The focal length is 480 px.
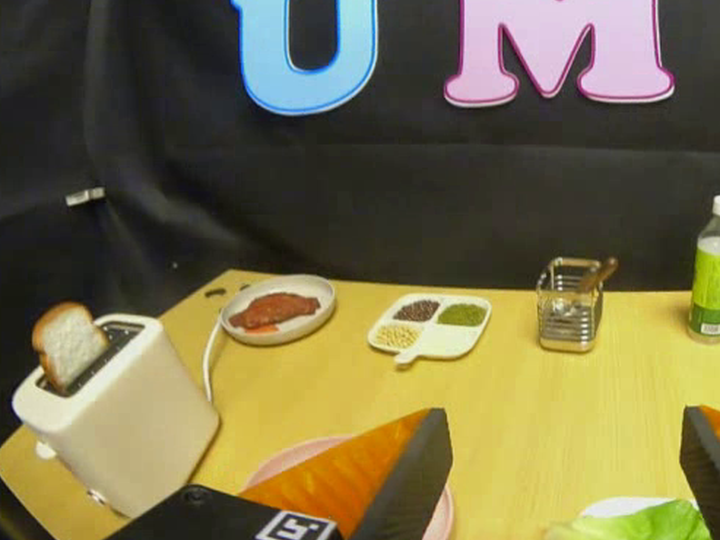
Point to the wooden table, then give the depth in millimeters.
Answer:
(563, 409), 476 millimeters

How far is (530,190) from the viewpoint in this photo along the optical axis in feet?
2.421

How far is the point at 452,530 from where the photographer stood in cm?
36.4

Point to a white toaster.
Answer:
(117, 415)

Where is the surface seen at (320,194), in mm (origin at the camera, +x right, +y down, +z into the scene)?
(-81, -159, 916)

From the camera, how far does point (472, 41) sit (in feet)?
2.180

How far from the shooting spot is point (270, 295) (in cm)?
86.1

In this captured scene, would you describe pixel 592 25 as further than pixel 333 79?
No

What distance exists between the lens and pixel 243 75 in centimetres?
87.5

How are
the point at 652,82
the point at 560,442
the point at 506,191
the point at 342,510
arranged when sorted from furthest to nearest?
the point at 506,191, the point at 652,82, the point at 560,442, the point at 342,510

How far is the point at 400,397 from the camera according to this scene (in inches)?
22.34

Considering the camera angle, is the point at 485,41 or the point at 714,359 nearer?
the point at 714,359

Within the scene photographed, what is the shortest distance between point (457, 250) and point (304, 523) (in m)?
0.790

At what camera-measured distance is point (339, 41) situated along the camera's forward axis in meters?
0.757

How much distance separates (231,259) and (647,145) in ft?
3.022

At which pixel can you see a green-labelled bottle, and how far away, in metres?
[717,270], 0.440 metres

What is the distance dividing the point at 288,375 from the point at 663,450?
0.482 meters

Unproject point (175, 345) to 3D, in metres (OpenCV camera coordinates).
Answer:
(-0.341, 0.151, 0.799)

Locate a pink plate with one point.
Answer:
[435,530]

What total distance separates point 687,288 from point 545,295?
0.354 meters

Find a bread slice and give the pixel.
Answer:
[67, 342]

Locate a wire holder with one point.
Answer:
[573,304]

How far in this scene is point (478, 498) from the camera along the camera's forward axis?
0.392m
